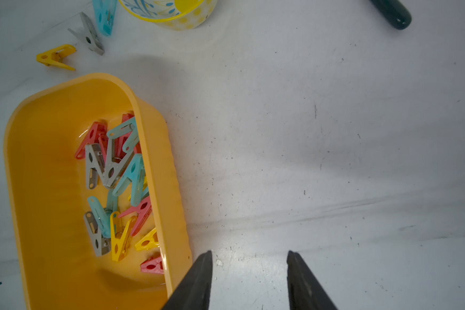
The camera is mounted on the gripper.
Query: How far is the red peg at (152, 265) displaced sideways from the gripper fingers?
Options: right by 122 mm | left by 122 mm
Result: left by 122 mm
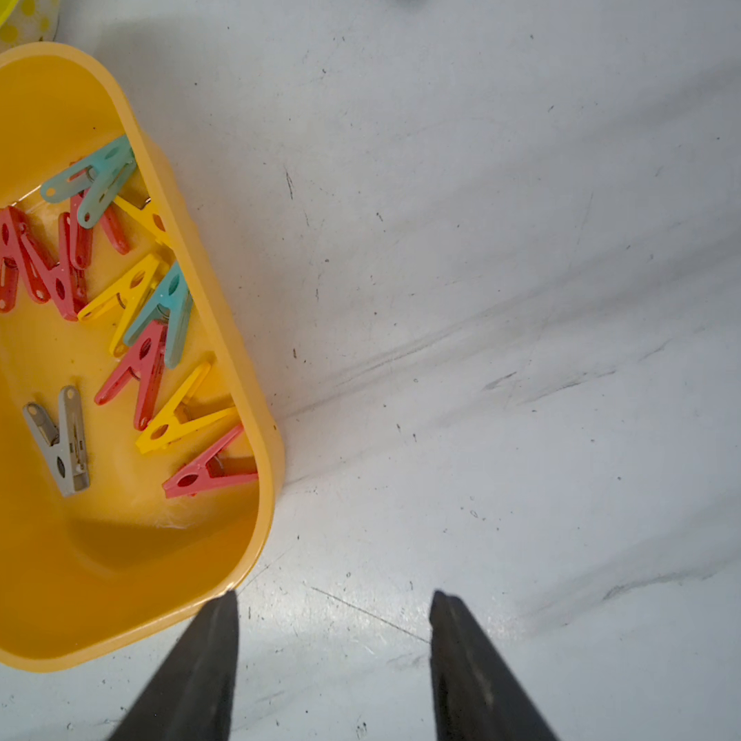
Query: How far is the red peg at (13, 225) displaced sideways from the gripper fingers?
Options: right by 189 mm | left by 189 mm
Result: left by 189 mm
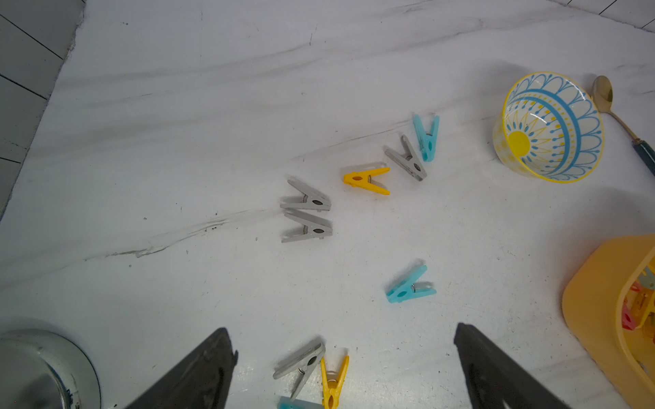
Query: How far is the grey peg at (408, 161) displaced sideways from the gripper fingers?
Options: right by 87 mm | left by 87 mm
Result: right by 87 mm
